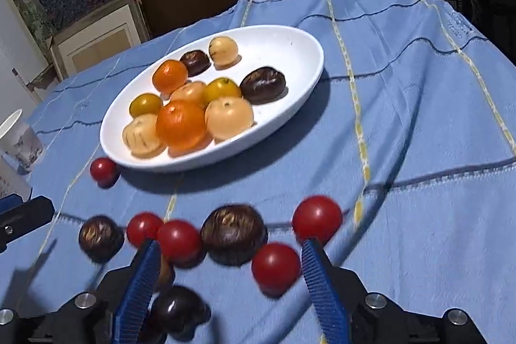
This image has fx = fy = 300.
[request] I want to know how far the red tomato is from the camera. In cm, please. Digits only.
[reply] 15.2
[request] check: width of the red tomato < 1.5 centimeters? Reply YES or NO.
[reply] NO.
